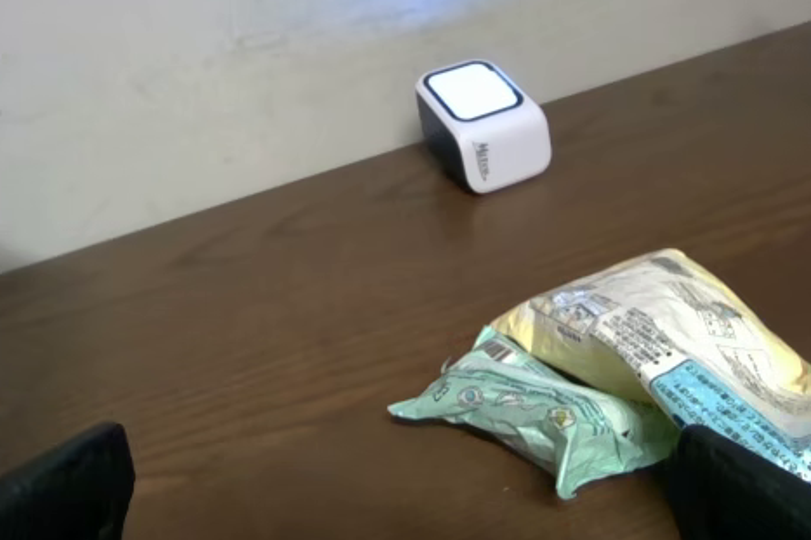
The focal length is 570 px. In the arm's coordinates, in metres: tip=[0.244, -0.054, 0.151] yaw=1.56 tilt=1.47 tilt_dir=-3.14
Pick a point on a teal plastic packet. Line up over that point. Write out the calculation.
Teal plastic packet: at (589, 434)
Spot straight below the gripper: below the picture
Error right in the picture ≈ 0.065 m
Error up in the picture ≈ 0.103 m
Picture right, in the arm's axes = (cos(yaw), sin(yaw)) = (cos(1.56), sin(1.56)) = (0.011, 1.000)
Picture up, in the arm's axes = (-sin(yaw), cos(yaw)) = (-1.000, 0.011)
Move = error right × picture right + error up × picture up = 0.065 × (0.011, 1.000) + 0.103 × (-1.000, 0.011) = (-0.102, 0.066) m
Goal = tip + move = (0.244, -0.054) + (-0.102, 0.066) = (0.142, 0.012) m
Distance to move = √((-0.102)² + 0.066²) = 0.121 m
Lined up already (within 0.02 m)? 0.121 ≥ 0.02, so no
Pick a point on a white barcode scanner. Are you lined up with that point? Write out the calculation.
White barcode scanner: at (485, 125)
Spot straight below the gripper: below the picture
Error right in the picture ≈ 0.064 m
Error up in the picture ≈ 0.401 m
Picture right, in the arm's axes = (cos(yaw), sin(yaw)) = (cos(1.56), sin(1.56)) = (0.011, 1.000)
Picture up, in the arm's axes = (-sin(yaw), cos(yaw)) = (-1.000, 0.011)
Move = error right × picture right + error up × picture up = 0.064 × (0.011, 1.000) + 0.401 × (-1.000, 0.011) = (-0.400, 0.068) m
Goal = tip + move = (0.244, -0.054) + (-0.400, 0.068) = (-0.156, 0.014) m
Distance to move = √((-0.400)² + 0.068²) = 0.406 m
Lined up (within 0.02 m)? 0.406 ≥ 0.02, so no
